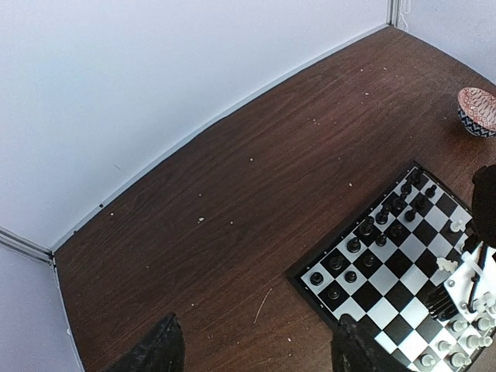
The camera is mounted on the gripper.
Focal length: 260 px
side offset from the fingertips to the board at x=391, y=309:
174 mm right
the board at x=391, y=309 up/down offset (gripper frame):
167 mm down
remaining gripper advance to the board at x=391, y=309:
136 mm
